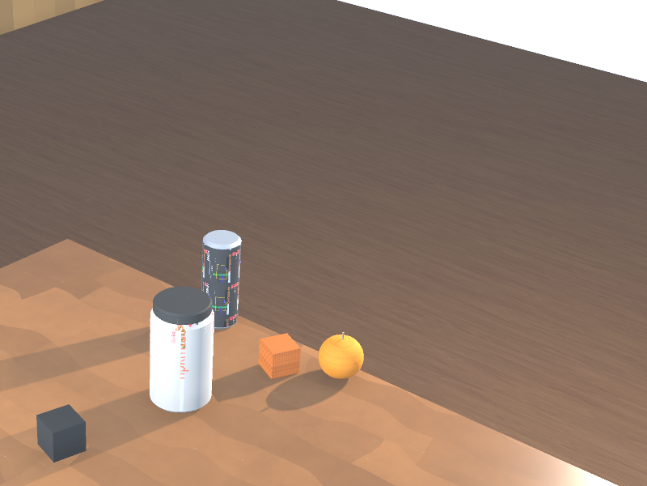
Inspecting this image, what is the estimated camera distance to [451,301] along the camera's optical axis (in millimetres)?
3675

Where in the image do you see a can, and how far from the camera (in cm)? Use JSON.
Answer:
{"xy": [222, 275], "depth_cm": 162.8}

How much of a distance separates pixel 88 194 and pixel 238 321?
2.59 metres

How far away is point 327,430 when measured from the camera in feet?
4.84

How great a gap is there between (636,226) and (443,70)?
1.70m

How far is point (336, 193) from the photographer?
432.8 cm

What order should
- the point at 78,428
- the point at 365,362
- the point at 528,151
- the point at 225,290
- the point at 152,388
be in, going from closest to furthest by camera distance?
1. the point at 78,428
2. the point at 152,388
3. the point at 225,290
4. the point at 365,362
5. the point at 528,151

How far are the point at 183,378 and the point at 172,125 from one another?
11.275ft

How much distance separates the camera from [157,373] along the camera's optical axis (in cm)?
146.4

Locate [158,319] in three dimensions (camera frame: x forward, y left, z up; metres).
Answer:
(1.436, 0.201, -0.093)

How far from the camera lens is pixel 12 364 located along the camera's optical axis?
1.55 meters

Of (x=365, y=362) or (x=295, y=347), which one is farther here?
(x=365, y=362)

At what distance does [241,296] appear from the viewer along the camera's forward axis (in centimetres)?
361.2

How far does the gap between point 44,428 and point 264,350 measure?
32.2 centimetres

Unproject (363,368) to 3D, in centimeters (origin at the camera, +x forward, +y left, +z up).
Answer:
(330.2, -11.2, -34.9)

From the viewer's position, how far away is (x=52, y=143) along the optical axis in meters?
4.55

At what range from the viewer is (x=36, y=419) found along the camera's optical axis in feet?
4.57
